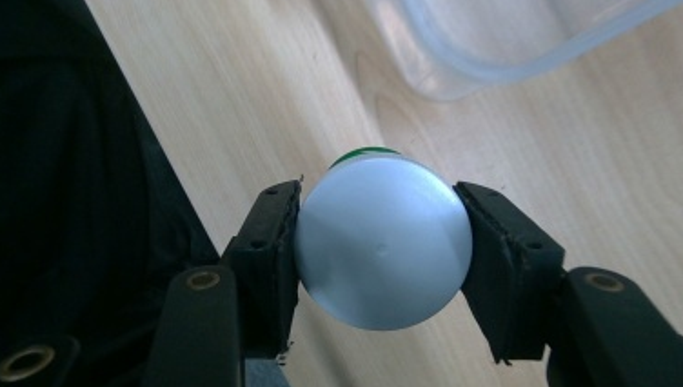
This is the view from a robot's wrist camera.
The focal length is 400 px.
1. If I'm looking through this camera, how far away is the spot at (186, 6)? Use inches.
9.3 in
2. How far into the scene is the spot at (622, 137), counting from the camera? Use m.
0.233 m
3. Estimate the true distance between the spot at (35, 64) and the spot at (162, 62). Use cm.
11.0 cm
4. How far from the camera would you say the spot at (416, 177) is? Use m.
0.085 m
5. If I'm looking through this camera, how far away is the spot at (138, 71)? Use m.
0.242 m
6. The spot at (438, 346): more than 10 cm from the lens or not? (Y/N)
Y
